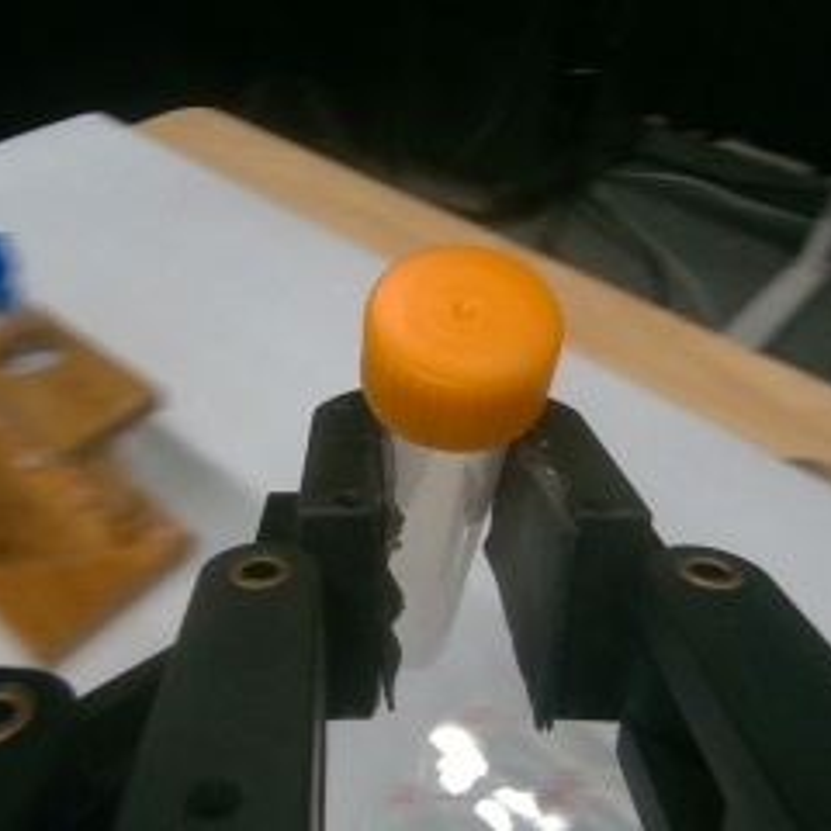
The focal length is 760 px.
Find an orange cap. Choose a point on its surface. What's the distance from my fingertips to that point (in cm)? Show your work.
Where the fingertips would meet: pixel (425, 458), depth ≈ 11.2 cm
Orange cap: pixel (462, 327), depth ≈ 6.4 cm
Ahead = object depth - fingertip depth = 6.4 - 11.2 = -4.8 cm
Right of the fingertips ≈ -0.1 cm
Down from the fingertips ≈ -1.4 cm
Total distance = √(ahead² + right² + down²) = √((-4.8)² + (-0.1)² + (-1.4)²) = 5.0 cm
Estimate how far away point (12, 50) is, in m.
1.076
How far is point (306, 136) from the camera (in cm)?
160.6
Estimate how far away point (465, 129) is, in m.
1.490
